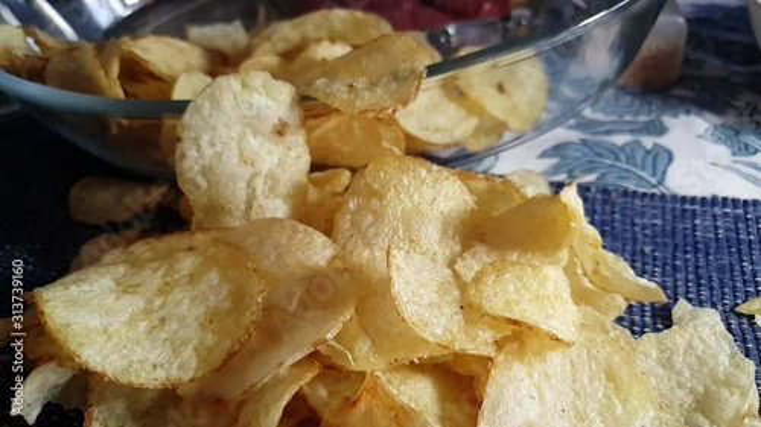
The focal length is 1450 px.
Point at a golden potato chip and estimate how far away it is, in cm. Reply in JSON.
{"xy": [156, 289], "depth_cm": 35.2}
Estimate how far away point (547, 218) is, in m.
0.364
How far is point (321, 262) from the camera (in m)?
0.354
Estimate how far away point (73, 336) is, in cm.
33.8
